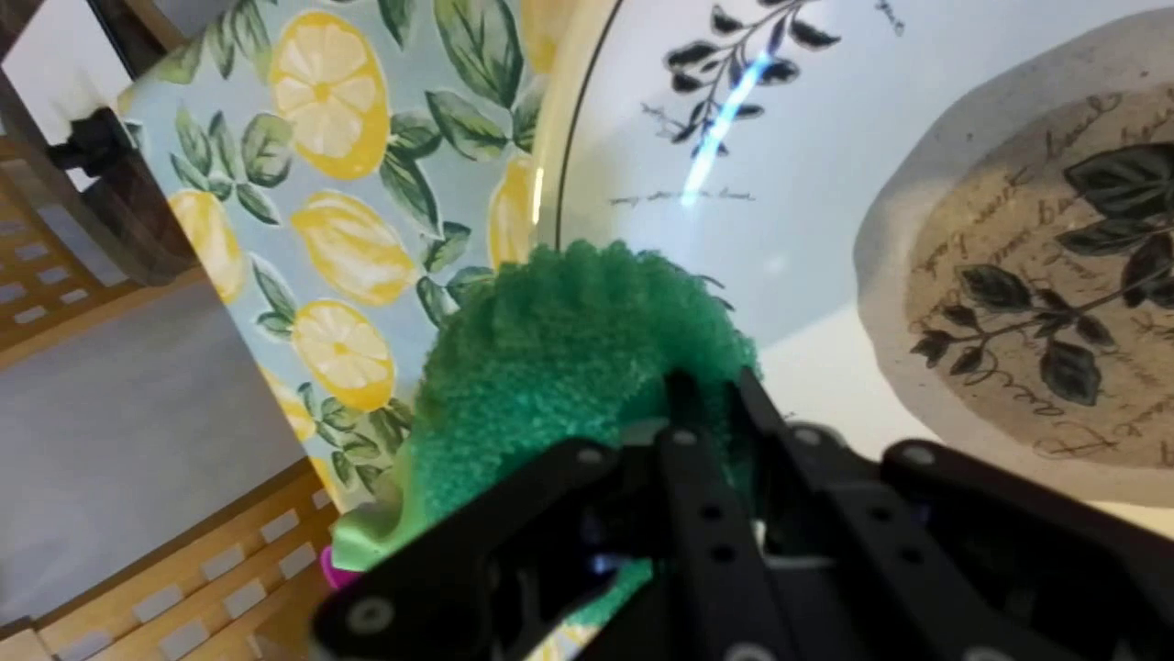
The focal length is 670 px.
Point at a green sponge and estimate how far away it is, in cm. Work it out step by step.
Pixel: (560, 347)
Opposite edges: (416, 414), (726, 314)
Span in the image = √((726 - 416)² + (414 - 314)²) = 326 px
Real span ≈ 7.8 cm
Distance from the camera = focal length · real span / span in the image = 670 · 7.8 / 326 = 16.0 cm
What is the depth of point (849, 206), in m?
0.221
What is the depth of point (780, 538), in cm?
12.9
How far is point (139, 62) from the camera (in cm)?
87.4
